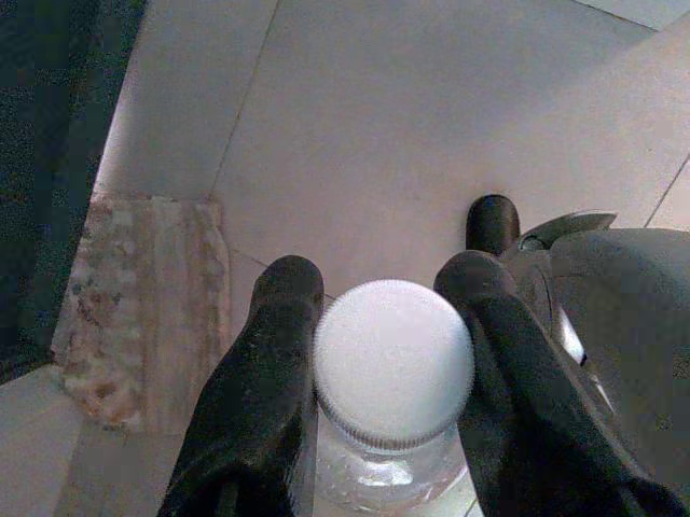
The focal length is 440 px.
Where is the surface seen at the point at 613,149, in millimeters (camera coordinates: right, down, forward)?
(343, -140, 565)

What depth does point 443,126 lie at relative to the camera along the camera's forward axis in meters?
0.592

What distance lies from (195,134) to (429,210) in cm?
35.9

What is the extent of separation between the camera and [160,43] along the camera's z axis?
0.626 metres

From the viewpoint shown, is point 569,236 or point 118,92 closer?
point 569,236

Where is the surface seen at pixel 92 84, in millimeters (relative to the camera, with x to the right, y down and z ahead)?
(-366, -247, 622)

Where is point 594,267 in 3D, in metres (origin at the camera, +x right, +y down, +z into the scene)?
(0.110, 0.005, 0.196)

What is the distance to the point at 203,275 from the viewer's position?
664 mm

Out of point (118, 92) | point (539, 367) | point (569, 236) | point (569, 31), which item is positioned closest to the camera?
point (539, 367)

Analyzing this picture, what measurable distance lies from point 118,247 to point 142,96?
0.749 ft

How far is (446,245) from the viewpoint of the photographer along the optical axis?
61.4cm

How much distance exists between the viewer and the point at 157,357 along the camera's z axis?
68.5 cm

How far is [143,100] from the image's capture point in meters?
0.644

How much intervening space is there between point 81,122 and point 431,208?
1.709ft

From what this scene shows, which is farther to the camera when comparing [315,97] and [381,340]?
[315,97]

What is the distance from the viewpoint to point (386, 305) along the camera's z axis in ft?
0.248

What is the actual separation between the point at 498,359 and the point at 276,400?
34 millimetres

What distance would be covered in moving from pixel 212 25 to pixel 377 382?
67.5cm

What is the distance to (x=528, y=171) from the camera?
58.4 cm

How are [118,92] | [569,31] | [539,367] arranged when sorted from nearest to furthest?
1. [539,367]
2. [569,31]
3. [118,92]

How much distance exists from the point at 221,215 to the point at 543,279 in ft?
1.674

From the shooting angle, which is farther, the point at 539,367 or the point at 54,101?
the point at 54,101

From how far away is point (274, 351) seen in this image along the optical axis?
6.8 cm
